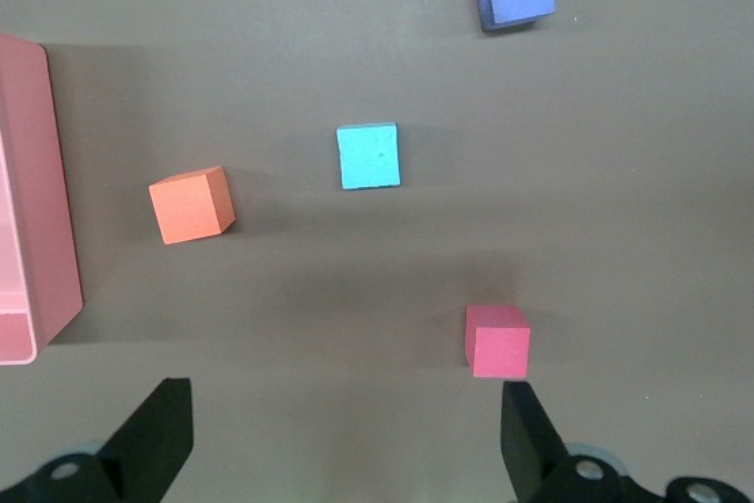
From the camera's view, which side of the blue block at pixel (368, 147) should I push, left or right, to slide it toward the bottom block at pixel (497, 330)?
left
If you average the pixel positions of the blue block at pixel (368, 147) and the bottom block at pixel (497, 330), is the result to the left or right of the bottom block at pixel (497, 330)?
left
